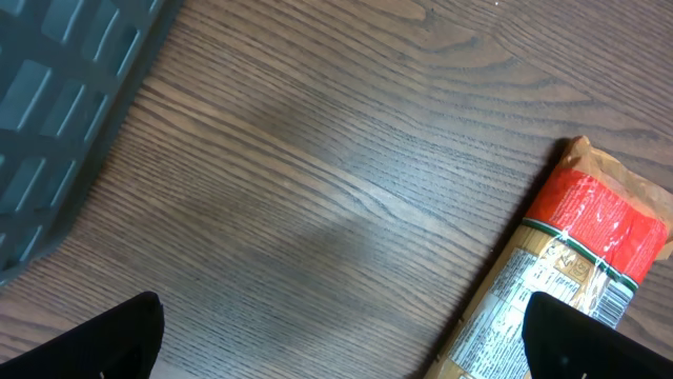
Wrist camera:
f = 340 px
Input: In photo terms, if a rope tied to the barcode is pulled leftwards, does the barcode move away from the centre or toward the centre?
A. toward the centre
B. away from the centre
Output: A. toward the centre
Input: Trimming the picture strip by strip from its top, does the packet located at (592, 236) survive longer than the barcode?
A. yes
B. no
Output: B. no
Input: Drag the barcode horizontally toward the nearest side edge of the frame. Which of its sides is at the back, right or left?
A. left
B. right
Output: A. left
Input: Does a band rising from the image's bottom edge touch the barcode before it touches the packet located at (592, 236)?
A. yes
B. no
Output: A. yes
